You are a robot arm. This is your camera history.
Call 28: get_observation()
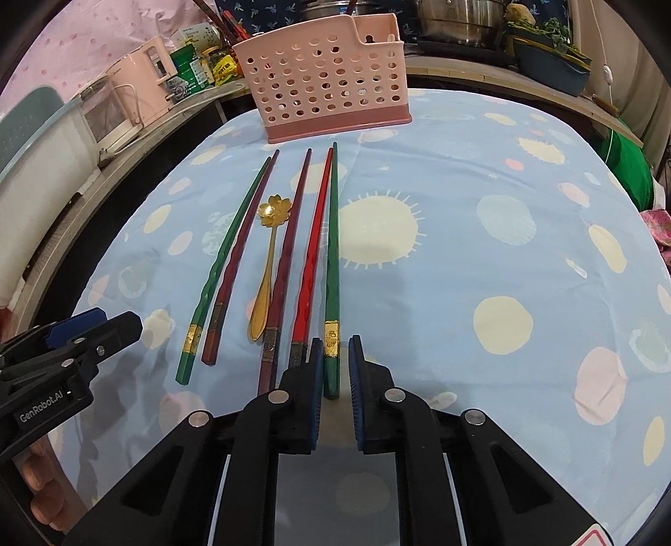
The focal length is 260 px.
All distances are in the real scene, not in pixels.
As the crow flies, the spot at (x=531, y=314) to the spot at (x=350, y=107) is 27.7 cm.
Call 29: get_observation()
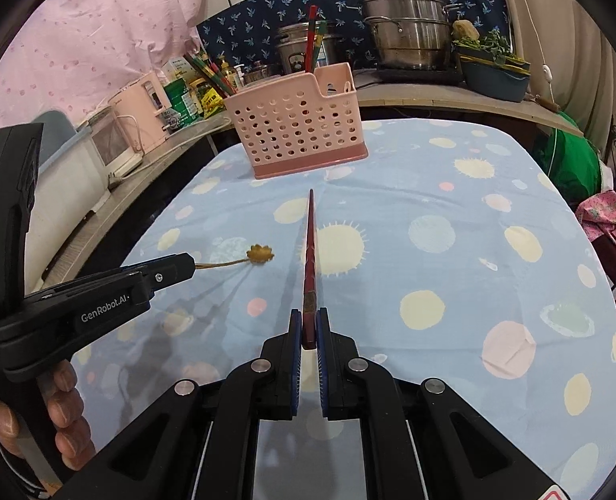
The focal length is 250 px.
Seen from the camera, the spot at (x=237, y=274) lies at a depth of 25.0 cm.
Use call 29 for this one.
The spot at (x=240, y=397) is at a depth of 5.9 cm.
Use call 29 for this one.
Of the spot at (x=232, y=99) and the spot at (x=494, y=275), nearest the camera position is the spot at (x=494, y=275).
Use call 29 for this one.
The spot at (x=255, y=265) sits 25.4 cm from the camera.
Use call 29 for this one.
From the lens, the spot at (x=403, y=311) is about 17.6 cm away.
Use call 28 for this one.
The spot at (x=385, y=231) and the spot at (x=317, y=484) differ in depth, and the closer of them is the spot at (x=317, y=484).
